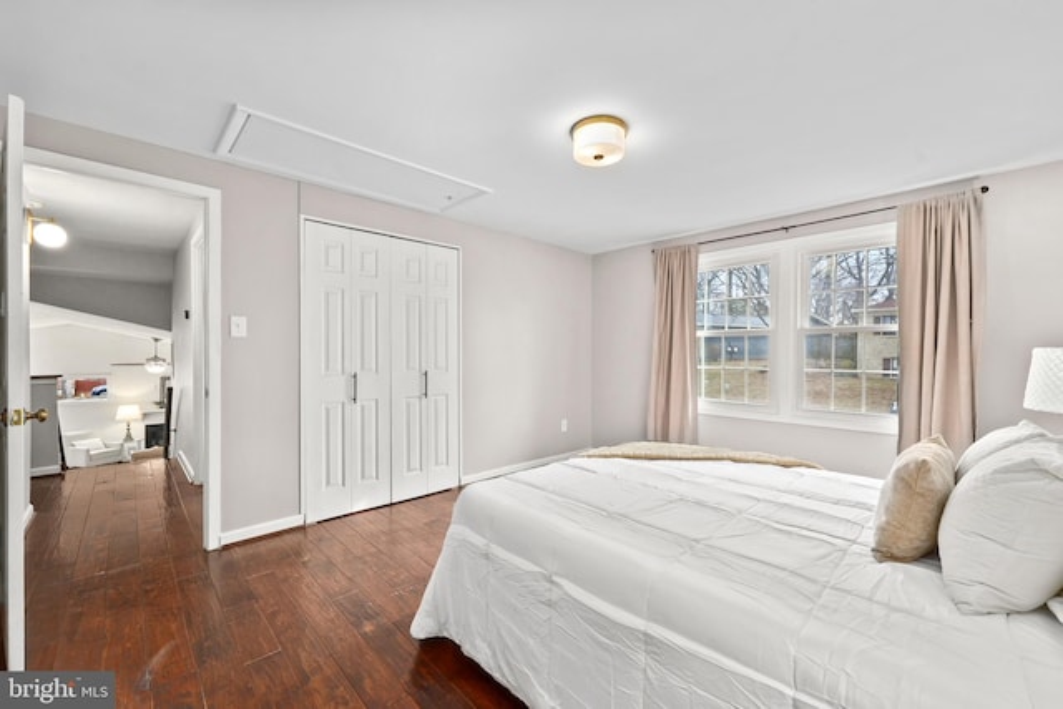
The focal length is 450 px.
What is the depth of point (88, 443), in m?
5.07
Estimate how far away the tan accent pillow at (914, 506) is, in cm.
129.0
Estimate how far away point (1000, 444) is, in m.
1.44
